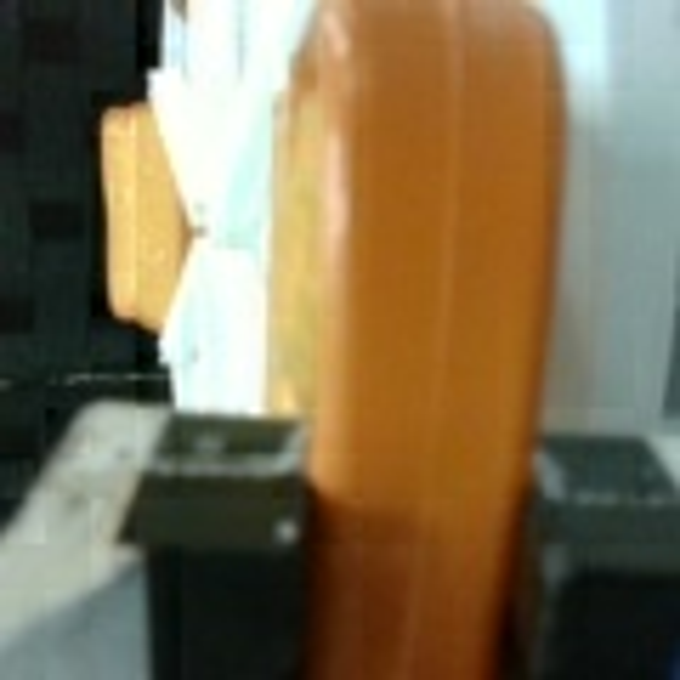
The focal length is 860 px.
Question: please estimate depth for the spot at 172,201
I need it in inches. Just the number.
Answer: 11.5

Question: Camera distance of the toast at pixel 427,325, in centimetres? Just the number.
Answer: 5.3

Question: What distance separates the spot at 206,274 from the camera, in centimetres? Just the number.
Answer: 21.3

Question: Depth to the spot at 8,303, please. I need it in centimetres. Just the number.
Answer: 61.7

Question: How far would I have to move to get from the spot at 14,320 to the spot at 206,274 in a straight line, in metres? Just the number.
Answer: 0.462

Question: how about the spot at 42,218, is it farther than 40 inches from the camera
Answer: no

